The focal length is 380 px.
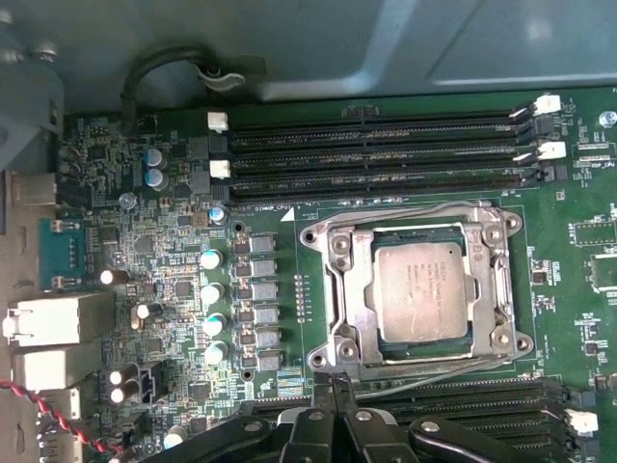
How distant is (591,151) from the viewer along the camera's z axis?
7.09 inches

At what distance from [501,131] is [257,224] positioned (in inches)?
4.74

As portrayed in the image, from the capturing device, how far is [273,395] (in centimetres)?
17.0

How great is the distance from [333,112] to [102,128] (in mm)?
107

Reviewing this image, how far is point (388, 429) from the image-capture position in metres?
0.10

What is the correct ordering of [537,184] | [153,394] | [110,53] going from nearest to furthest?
[110,53] < [153,394] < [537,184]

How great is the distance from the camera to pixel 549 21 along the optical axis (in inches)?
5.12

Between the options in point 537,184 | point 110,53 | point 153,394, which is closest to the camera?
point 110,53

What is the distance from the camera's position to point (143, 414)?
6.58 inches

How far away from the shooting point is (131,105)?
148 mm

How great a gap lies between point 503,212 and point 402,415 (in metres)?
0.10

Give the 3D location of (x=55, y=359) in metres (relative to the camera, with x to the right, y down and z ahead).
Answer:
(-0.095, 0.046, 0.142)

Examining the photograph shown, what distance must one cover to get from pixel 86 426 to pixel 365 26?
0.629 feet

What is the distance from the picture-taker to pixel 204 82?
0.516 ft

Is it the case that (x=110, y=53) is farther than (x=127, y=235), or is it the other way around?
(x=127, y=235)

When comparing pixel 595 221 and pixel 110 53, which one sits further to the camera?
pixel 595 221

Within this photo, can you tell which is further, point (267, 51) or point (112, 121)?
point (112, 121)

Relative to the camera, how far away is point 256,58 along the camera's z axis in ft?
0.49

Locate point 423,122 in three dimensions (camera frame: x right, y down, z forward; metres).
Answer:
(0.053, -0.052, 0.174)

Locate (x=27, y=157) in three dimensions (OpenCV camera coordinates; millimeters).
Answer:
(-115, -32, 154)

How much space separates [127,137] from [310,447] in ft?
0.50

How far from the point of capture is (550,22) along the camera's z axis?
0.429 ft

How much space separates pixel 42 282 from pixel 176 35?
0.375 feet
